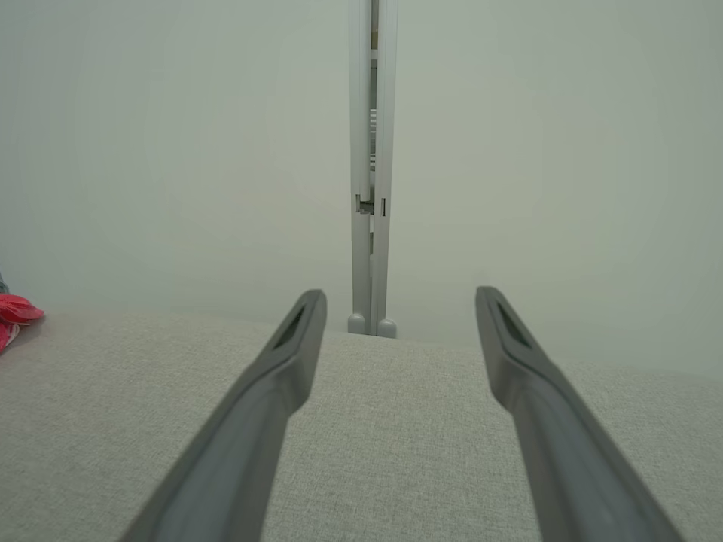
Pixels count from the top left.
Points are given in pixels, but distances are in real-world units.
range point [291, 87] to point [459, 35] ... 31 cm
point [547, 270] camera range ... 69 cm
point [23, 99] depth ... 83 cm
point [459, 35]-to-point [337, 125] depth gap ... 10 cm
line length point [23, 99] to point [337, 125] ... 72 cm
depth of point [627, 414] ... 35 cm
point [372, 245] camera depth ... 78 cm
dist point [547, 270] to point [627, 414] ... 38 cm
